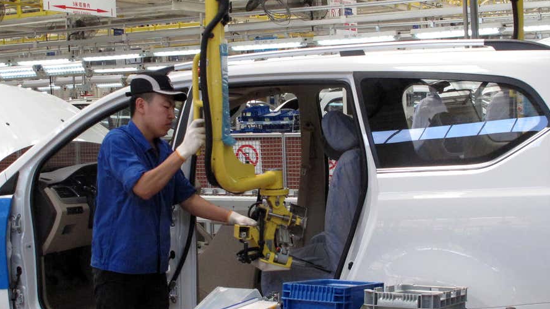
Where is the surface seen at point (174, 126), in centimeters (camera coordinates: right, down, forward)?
(-52, -15, 435)

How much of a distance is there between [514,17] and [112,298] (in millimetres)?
4530

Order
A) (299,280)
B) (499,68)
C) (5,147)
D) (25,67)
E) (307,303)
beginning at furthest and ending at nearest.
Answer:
(25,67)
(5,147)
(299,280)
(499,68)
(307,303)

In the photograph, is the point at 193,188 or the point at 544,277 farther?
the point at 193,188

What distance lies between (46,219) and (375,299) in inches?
112

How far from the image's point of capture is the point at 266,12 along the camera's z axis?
12.9 meters

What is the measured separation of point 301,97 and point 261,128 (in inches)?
320

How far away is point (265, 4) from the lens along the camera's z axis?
14329 millimetres

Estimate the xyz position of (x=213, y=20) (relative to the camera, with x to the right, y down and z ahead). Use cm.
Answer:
(-26, -58, 364)

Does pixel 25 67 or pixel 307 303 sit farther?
pixel 25 67

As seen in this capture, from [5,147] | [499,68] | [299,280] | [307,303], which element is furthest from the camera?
[5,147]

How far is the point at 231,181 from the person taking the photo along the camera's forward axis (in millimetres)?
3751

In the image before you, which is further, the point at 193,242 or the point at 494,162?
the point at 193,242

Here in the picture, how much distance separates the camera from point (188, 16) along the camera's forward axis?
16.6 m

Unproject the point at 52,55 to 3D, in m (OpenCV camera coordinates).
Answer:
(-6.45, -2.87, 24.57)

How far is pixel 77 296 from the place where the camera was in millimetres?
5370

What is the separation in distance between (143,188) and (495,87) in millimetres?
1562

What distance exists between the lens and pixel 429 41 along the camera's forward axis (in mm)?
4212

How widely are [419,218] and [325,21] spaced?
34.5 ft

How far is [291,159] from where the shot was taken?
9.34m

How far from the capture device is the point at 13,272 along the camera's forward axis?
185 inches

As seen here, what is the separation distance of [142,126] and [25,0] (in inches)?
609

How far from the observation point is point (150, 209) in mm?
3751
